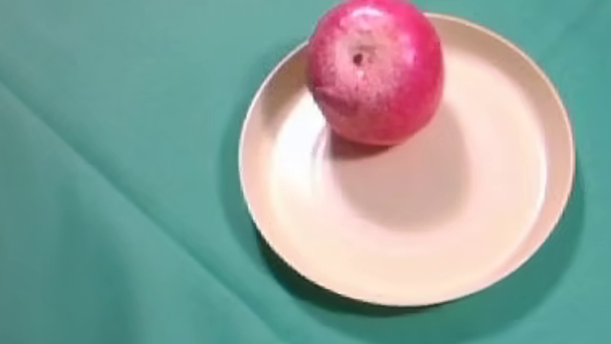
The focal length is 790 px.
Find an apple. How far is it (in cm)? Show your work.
Location: (378, 67)
Endpoints: (308, 75), (443, 64)
Size in pixels = √((443 - 308)² + (75 - 64)²) = 135 px
Physical size ≈ 7.0 cm
Depth = focal length × physical size / size in pixels = 790 × 7.0 / 135 = 41.0 cm
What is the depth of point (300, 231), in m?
0.440
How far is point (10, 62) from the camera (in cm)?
49.6
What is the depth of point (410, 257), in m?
0.435
